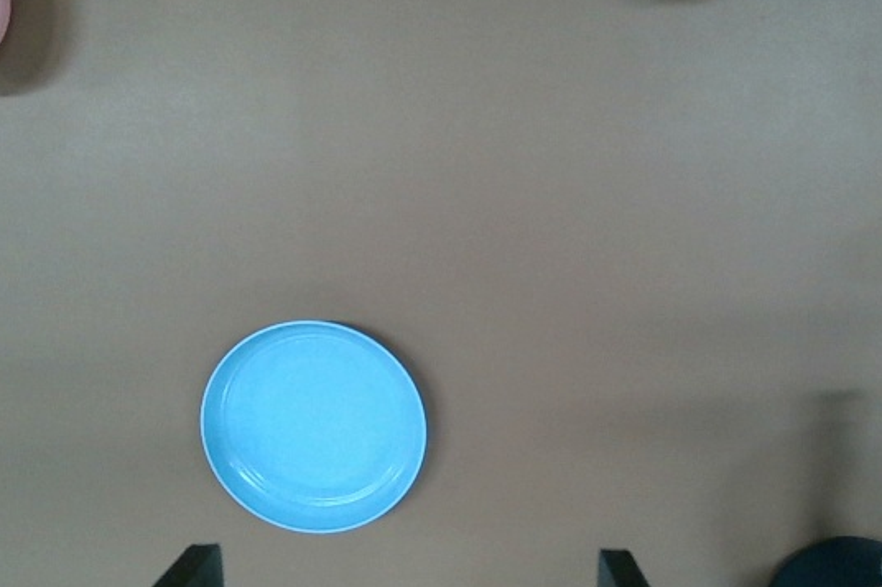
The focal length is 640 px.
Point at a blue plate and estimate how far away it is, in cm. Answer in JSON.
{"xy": [313, 413], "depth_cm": 57.5}
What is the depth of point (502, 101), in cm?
51.7
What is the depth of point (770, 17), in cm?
50.2
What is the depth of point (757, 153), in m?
0.525
